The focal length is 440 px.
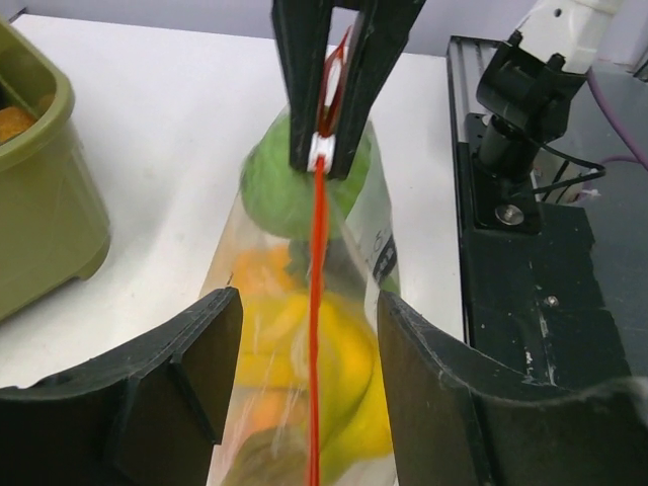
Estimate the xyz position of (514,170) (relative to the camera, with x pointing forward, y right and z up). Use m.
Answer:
(0.492, 0.214, 0.081)

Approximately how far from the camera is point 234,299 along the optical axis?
0.14 metres

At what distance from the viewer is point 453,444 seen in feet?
0.20

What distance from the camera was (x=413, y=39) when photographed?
28.60 inches

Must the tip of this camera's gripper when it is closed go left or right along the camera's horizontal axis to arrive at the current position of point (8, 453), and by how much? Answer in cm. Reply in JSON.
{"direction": "left", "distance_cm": 2.9}

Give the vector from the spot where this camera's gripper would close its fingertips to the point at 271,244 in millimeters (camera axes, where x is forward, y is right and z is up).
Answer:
(44, -17, 18)

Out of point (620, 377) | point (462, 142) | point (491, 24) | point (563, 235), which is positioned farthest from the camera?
point (491, 24)

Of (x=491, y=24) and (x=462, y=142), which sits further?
(x=491, y=24)

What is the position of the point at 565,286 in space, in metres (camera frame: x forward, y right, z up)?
(0.425, 0.234, -0.042)

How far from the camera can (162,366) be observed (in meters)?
0.08

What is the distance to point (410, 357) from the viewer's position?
9.3 cm

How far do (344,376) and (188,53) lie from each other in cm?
62.1

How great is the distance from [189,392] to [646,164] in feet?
2.07

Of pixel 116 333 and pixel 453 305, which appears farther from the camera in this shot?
pixel 453 305

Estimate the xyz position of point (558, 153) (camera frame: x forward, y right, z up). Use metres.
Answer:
(0.512, 0.273, 0.104)

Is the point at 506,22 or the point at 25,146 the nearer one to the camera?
the point at 25,146

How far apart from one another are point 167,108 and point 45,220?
29.4 cm

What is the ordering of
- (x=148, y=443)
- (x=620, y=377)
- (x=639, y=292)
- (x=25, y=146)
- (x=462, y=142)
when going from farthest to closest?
(x=462, y=142) → (x=639, y=292) → (x=620, y=377) → (x=25, y=146) → (x=148, y=443)

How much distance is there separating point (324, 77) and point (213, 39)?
23.91 inches

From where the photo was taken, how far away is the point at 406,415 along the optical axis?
94 millimetres

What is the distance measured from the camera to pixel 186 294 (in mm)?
406

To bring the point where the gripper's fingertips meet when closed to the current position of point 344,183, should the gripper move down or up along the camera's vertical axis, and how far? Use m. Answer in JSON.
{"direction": "up", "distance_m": 0.044}

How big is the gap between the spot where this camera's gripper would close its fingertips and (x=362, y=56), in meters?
0.09

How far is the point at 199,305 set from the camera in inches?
4.95

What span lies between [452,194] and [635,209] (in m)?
0.21

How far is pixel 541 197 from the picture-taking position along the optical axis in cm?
50.2

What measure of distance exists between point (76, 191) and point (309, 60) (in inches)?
10.70
